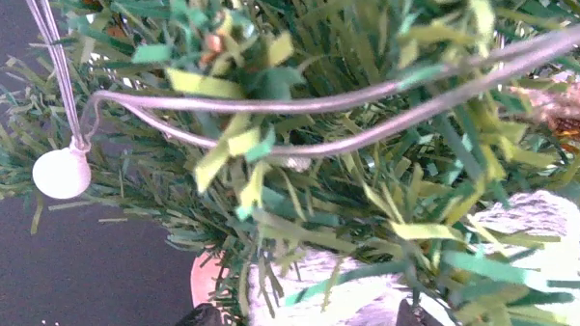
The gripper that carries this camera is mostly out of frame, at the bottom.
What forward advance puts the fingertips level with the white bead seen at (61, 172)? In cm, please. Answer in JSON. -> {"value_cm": 3.3}
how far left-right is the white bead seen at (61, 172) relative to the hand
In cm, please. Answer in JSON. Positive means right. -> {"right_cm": -7.7}
